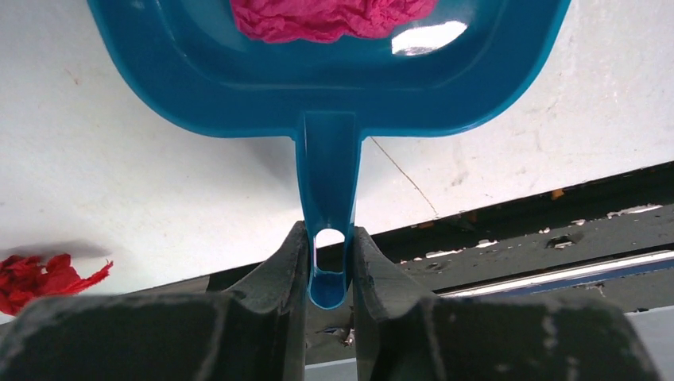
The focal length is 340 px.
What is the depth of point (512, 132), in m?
0.139
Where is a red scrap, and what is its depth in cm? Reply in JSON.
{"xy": [29, 283], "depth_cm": 17.4}
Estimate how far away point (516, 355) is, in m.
0.030
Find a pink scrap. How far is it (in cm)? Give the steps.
Position in the image: (273, 20)
Edges: (234, 21), (412, 21)
Span in the image = 412 - 234 = 178 px
True span ≈ 5.5 cm
Depth = focal length * true span / span in the image = 340 * 5.5 / 178 = 10.5 cm
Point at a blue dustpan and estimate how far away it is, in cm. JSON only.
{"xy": [424, 82], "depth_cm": 11.7}
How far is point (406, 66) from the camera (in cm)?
11.6
